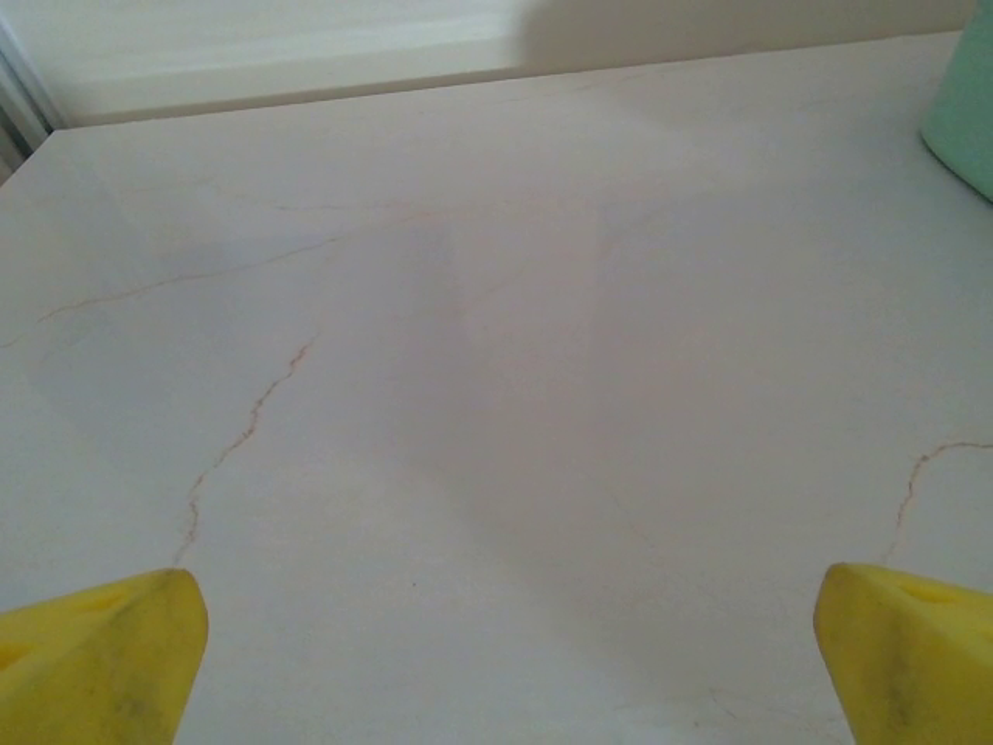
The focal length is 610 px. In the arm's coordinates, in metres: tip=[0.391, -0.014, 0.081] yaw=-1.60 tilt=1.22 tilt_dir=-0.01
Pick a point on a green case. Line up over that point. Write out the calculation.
Green case: at (970, 93)
Where the gripper would land: (528, 721)
Offset right in the picture ≈ 0.194 m
Offset up in the picture ≈ 0.217 m
Picture right, in the arm's axes = (cos(yaw), sin(yaw)) = (cos(-1.60), sin(-1.60)) = (-0.029, -1.000)
Picture up, in the arm's axes = (-sin(yaw), cos(yaw)) = (1.000, -0.029)
Move = offset right × picture right + offset up × picture up = 0.194 × (-0.029, -1.000) + 0.217 × (1.000, -0.029) = (0.211, -0.200) m
Goal = tip + move = (0.391, -0.014) + (0.211, -0.200) = (0.602, -0.214) m
Length of the move = √(0.211² + (-0.200)²) = 0.291 m
Lined up to begin with (within 0.02 m)? 0.291 ≥ 0.02, so no
